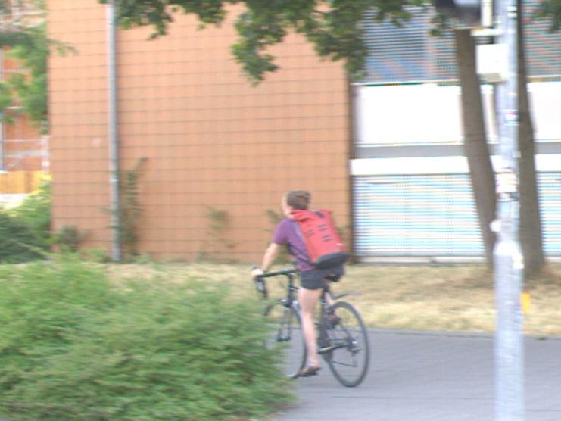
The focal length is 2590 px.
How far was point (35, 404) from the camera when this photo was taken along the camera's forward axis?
19.0 meters

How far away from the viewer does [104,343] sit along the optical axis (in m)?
18.5

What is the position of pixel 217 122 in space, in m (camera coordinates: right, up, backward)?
(-1.07, 1.49, -44.49)

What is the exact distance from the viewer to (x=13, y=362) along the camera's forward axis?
18.9 m

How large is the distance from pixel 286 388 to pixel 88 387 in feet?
5.05

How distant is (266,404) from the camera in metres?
18.6

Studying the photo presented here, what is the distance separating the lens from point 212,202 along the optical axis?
146ft

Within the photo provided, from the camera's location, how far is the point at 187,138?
44.9 meters

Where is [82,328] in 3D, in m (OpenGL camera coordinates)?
(-1.43, -0.85, -18.91)

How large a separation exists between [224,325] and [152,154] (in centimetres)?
2657

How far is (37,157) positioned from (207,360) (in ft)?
193

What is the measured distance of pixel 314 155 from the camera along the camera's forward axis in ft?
142

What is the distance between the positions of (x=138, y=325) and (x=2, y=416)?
1.44 metres

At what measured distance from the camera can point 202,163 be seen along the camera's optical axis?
44.7 meters

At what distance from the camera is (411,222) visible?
4236cm

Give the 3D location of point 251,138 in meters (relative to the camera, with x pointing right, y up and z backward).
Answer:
(-0.48, 1.20, -44.09)
